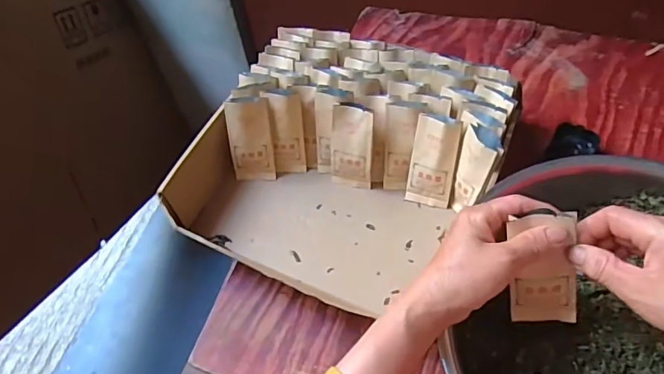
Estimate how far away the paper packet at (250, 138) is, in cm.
58.0
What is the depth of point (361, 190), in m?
0.50
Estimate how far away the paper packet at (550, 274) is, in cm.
37.6
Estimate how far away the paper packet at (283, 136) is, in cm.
57.9
